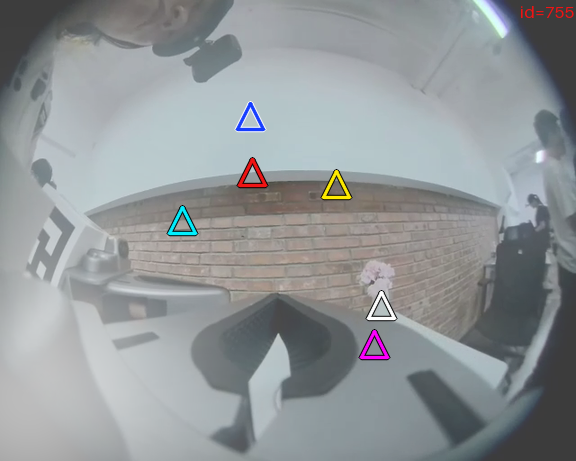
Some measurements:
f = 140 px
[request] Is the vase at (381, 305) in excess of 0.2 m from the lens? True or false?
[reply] true
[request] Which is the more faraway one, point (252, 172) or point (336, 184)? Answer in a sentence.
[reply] My answer is point (336, 184).
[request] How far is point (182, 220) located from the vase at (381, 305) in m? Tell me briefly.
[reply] Close to 0.982 m.
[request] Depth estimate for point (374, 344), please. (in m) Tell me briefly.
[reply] Depth: 0.042 m.
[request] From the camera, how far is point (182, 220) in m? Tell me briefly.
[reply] Estimated at 0.603 m.
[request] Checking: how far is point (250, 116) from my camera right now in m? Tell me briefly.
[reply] 0.537 m.
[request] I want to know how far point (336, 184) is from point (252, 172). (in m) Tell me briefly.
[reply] Approximately 0.404 m.
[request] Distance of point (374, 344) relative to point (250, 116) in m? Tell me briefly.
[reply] approx 0.804 m
